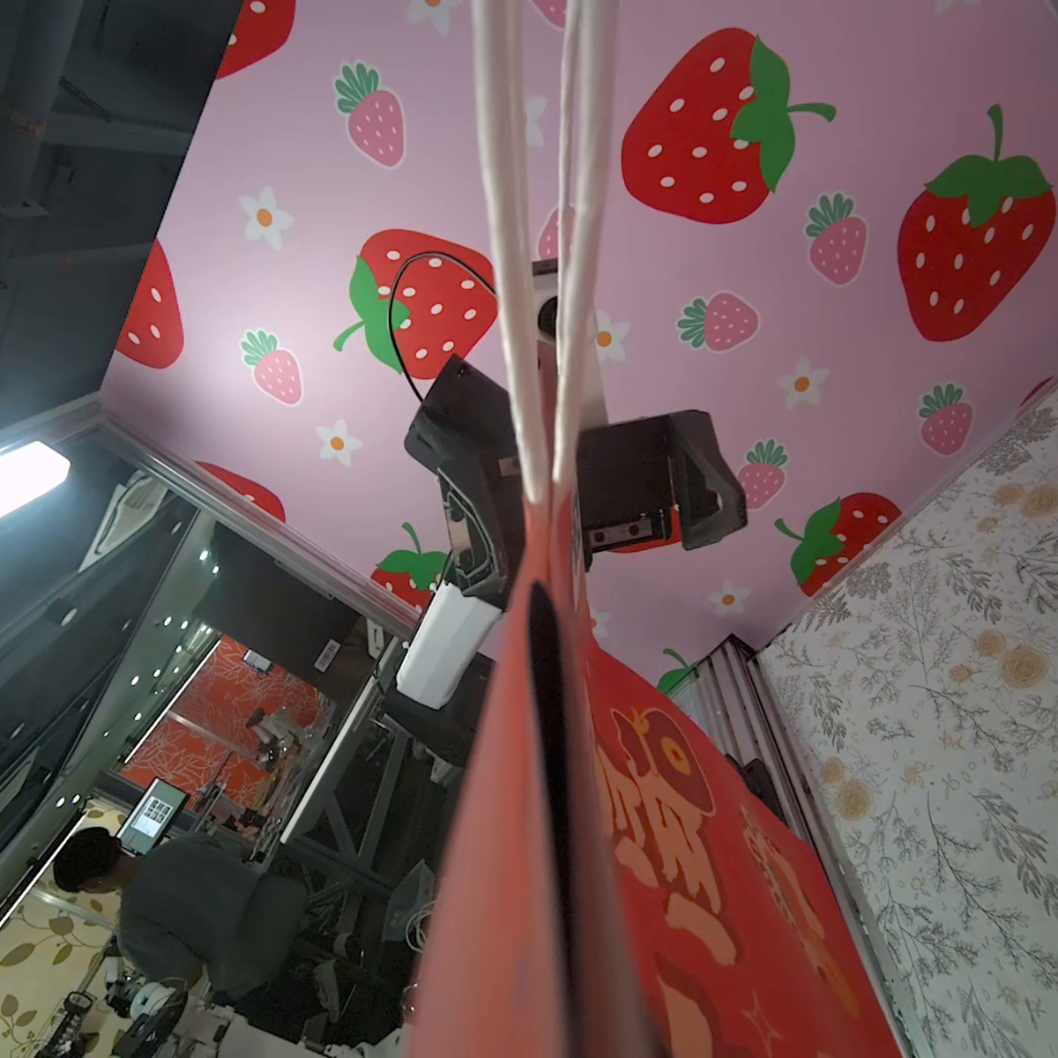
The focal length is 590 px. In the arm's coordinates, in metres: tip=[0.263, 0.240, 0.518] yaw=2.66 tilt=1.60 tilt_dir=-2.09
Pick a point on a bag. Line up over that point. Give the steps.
Bag: at (532, 825)
Going straight down, the gripper lands: right of the image
Error right in the image ≈ 0.028 m (as if seen from straight overhead; perspective puts the point's pixel left of the landing spot)
Error up in the image ≈ -0.025 m
Image right, in the arm's axes = (cos(yaw), sin(yaw)) = (cos(2.66), sin(2.66)) = (-0.886, 0.463)
Image up, in the arm's axes = (-sin(yaw), cos(yaw)) = (-0.463, -0.886)
Move = error right × image right + error up × image up = 0.028 × (-0.886, 0.463) + (-0.025) × (-0.463, -0.886) = (-0.013, 0.035) m
New position = tip + move = (0.263, 0.240) + (-0.013, 0.035) = (0.250, 0.275) m
Length of the move = √((-0.013)² + 0.035²) = 0.037 m
Lined up already (within 0.02 m)? 0.037 ≥ 0.02, so no
